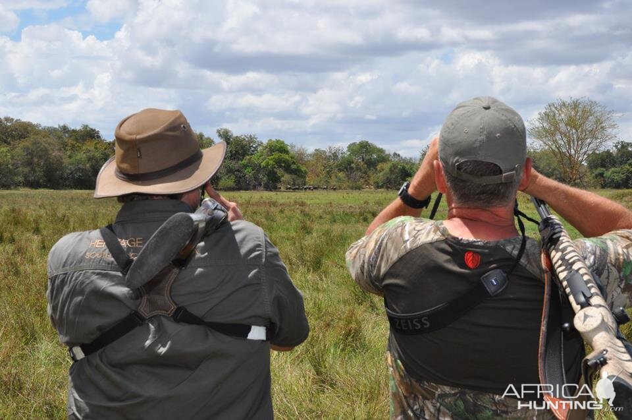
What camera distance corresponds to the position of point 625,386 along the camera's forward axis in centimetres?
142

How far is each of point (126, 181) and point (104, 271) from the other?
40 cm

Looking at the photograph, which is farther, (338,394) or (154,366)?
(338,394)

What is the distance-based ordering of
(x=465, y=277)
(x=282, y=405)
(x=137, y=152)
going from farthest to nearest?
(x=282, y=405) → (x=137, y=152) → (x=465, y=277)

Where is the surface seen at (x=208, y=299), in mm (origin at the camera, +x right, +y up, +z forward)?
(-372, -307, 2133)

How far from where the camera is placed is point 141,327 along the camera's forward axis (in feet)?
6.92

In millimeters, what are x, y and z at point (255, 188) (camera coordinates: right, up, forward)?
(-7540, 2719, 77312)

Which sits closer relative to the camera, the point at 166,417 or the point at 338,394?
the point at 166,417

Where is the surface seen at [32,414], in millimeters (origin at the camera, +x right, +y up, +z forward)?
(-1744, -1256, 3801)

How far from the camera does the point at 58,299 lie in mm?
2246

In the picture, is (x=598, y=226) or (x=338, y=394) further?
(x=338, y=394)

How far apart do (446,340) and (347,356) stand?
2910 millimetres

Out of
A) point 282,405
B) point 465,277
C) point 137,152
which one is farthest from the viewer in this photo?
point 282,405

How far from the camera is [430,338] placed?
2.08 m

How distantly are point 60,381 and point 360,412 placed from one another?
6.85 feet

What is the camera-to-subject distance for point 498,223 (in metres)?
2.03

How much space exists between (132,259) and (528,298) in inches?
52.5

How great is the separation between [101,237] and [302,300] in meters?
0.79

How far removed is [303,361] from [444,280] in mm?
2939

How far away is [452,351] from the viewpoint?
2.03 meters

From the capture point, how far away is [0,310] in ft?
18.5

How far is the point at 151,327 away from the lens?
2.10m

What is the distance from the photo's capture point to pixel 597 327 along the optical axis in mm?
1610
